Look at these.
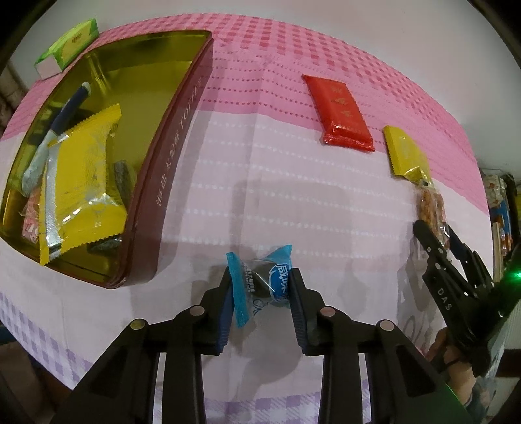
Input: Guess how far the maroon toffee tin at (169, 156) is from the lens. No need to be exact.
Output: 119 mm
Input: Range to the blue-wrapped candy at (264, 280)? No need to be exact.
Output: 109 mm
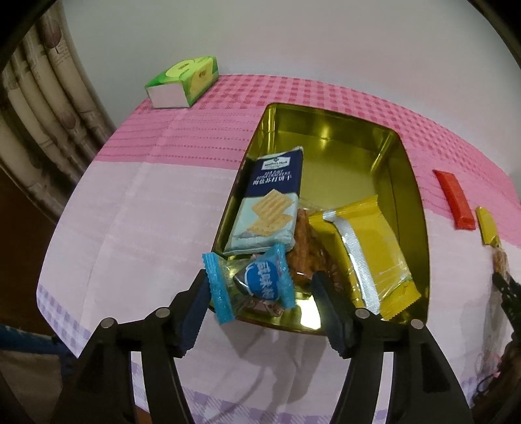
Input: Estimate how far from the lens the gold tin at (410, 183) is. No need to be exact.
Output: 169 mm
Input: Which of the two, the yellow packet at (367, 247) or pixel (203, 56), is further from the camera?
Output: pixel (203, 56)
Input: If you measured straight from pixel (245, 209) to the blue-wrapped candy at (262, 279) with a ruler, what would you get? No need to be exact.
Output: 76 mm
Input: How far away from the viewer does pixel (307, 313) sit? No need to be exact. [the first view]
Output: 78 mm
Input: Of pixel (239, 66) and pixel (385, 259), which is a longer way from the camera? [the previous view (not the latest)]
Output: pixel (239, 66)
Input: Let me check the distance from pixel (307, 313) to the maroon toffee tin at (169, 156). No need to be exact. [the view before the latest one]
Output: 122 mm
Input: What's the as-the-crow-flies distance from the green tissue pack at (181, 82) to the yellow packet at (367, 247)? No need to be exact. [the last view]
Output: 355 mm
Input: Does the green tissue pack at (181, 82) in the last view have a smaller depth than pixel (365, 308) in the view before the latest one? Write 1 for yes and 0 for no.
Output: 0
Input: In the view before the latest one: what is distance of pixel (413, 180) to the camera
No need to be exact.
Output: 183 mm
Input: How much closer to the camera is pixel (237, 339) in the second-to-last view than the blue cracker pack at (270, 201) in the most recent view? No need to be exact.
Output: 46 mm
